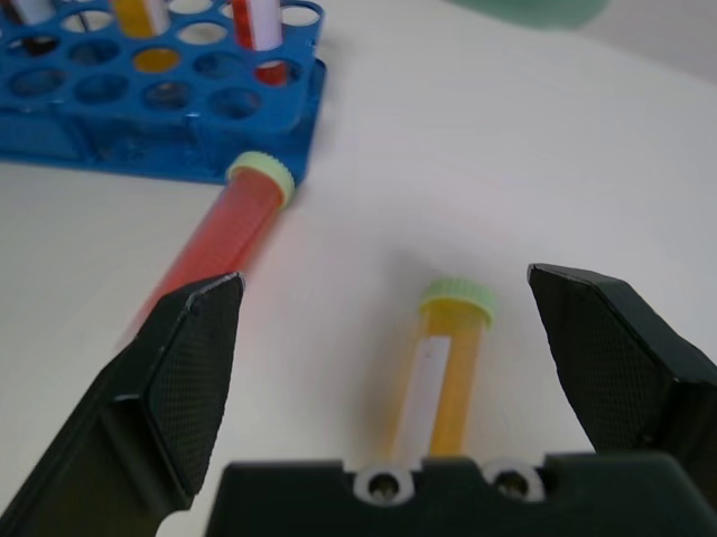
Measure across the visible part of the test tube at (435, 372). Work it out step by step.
Real size ≈ 2.6 cm
Endpoints: (411, 367), (472, 380)
Apparent size = √((472 - 411)² + (380 - 367)²) = 62 px
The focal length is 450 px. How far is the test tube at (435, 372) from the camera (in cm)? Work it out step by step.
Distance = focal length × real size / apparent size = 450 × 2.6 / 62 = 18.9 cm
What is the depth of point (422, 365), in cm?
18.2
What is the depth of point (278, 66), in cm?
25.9
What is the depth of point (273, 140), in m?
0.247
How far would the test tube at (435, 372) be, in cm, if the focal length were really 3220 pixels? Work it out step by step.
Distance = focal length × real size / apparent size = 3220 × 2.6 / 62 = 135.0 cm
